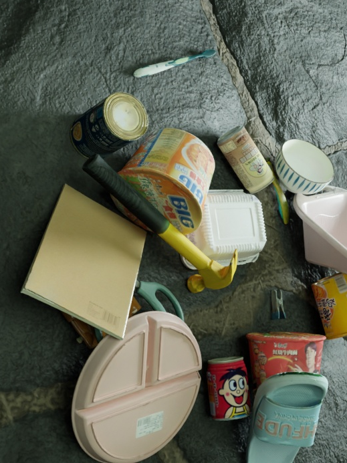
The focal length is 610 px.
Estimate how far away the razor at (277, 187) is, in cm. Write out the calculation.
Edge pixels: (269, 160), (285, 224)
Real size parallel to the image plane ≈ 12.7 cm
Apparent size = √((285 - 269)² + (224 - 160)²) = 66 px
Distance = focal length × real size / apparent size = 610 × 12.7 / 66 = 117.4 cm
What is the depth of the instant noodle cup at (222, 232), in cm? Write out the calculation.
Edge pixels: (187, 235), (266, 235)
Real size parallel to the image plane ≈ 13.8 cm
Apparent size = 266 - 187 = 79 px
Distance = focal length × real size / apparent size = 610 × 13.8 / 79 = 106.6 cm
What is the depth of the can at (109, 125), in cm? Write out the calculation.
Edge pixels: (75, 149), (142, 104)
Real size parallel to the image plane ≈ 12.1 cm
Apparent size = √((142 - 75)² + (149 - 104)²) = 81 px
Distance = focal length × real size / apparent size = 610 × 12.1 / 81 = 91.1 cm
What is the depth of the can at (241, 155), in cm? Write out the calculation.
Edge pixels: (226, 131), (263, 189)
Real size parallel to the image plane ≈ 12.5 cm
Apparent size = √((263 - 226)² + (189 - 131)²) = 69 px
Distance = focal length × real size / apparent size = 610 × 12.5 / 69 = 110.5 cm
